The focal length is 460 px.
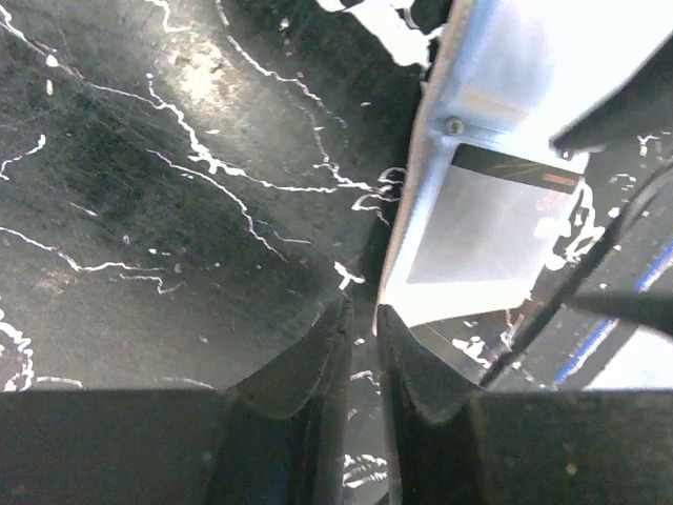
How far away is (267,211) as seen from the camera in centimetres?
14.1

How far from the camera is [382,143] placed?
0.149 meters

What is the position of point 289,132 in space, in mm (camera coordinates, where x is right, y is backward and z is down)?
(-13, -132, -34)

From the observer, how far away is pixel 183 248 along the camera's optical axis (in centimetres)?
13.4

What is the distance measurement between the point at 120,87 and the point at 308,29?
49 mm

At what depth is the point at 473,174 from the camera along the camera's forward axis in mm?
165

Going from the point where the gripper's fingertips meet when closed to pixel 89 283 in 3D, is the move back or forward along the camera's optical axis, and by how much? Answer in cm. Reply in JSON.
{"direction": "back", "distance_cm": 2.2}

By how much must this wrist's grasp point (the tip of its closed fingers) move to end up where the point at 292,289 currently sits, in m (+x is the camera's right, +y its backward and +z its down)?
(-0.024, -0.012, -0.006)

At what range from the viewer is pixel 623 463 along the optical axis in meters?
0.029

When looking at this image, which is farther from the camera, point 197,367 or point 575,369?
point 575,369

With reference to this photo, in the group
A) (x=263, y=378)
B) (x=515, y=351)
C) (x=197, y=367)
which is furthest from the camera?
(x=515, y=351)

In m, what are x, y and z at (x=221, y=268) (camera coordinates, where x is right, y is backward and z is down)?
(-0.035, -0.143, 0.005)

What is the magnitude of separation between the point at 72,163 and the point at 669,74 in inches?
5.72

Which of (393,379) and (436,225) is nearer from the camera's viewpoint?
(393,379)

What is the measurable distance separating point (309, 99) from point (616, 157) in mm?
172

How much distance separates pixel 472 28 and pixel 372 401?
164 mm

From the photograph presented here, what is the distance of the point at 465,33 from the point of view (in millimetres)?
139

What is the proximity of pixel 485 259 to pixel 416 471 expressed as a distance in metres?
0.150

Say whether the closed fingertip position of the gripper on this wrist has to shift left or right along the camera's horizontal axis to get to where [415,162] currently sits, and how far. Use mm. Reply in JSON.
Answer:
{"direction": "right", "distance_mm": 19}

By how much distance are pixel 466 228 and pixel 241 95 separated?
0.100 metres

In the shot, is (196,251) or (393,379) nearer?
(393,379)

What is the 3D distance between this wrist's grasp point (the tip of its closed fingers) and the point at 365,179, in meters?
0.044

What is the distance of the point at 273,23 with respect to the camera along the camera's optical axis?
11.6cm

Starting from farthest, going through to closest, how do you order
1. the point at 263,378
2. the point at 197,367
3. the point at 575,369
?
the point at 575,369, the point at 197,367, the point at 263,378

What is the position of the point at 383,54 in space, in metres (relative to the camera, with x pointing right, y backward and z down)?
(0.014, -0.134, -0.059)

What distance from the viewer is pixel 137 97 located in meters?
0.110

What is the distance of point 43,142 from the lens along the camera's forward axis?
106 mm
